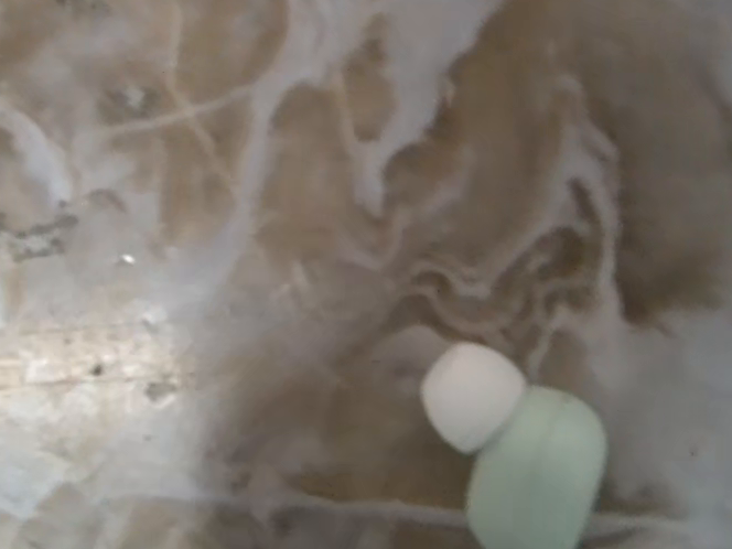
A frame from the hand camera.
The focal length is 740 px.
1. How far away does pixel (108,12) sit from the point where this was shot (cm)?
8.6 cm.
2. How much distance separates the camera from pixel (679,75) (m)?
0.089 m.
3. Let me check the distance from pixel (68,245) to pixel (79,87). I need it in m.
0.020 m.
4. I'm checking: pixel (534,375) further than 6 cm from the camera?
Yes.
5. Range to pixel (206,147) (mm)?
91 mm.
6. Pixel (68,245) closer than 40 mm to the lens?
No.
